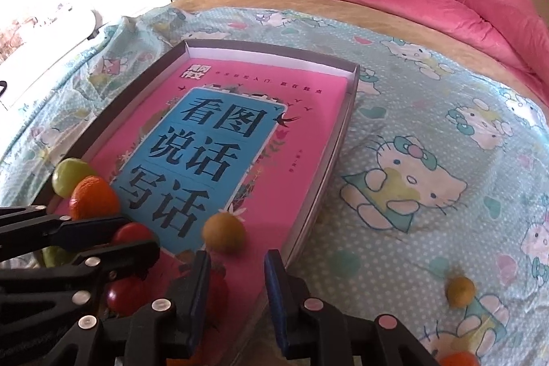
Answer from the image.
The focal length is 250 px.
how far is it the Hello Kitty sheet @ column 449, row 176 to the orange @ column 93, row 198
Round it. Approximately 0.30 m.
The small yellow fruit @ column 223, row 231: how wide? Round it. Approximately 0.03 m.
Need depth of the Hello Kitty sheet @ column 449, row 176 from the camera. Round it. Approximately 0.17 m.
